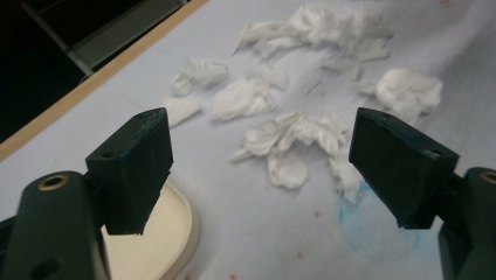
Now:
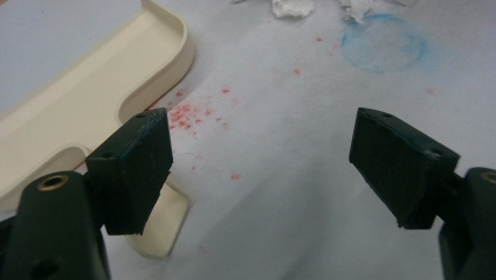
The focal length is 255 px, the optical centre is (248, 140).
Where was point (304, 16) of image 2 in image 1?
[300, 186]
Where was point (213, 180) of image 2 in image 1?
out of view
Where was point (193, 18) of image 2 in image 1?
[196, 179]
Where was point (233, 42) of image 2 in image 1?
[235, 213]
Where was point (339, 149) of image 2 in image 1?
out of view
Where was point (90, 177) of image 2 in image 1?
on the gripper
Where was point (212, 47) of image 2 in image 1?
[216, 218]
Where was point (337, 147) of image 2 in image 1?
out of view
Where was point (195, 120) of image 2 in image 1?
out of view
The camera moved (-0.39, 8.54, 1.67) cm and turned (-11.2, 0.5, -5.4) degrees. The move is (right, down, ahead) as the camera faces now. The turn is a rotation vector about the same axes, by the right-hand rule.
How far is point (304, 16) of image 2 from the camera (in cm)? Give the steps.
Match in image 1: (300, 186)
Lens distortion: small
With the camera's turn undone = (300, 186) rotated by (11.2, -0.5, 5.4) degrees = (295, 140)
Shift in y = 140 − 16 = 124 px
Pixels from centre = 140 − 140 = 0 px
Depth = (focal length × move down − pixels from centre × move ahead) / shift = (255 × 8.54 − 0 × 1.67) / 124 = (2177.7 − 0) / 124 = 2177.7 / 124 = 17.6 cm
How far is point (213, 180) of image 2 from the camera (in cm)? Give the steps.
Match in image 1: out of view, so can't triangulate
Depth by eye ≈ 13.4 cm
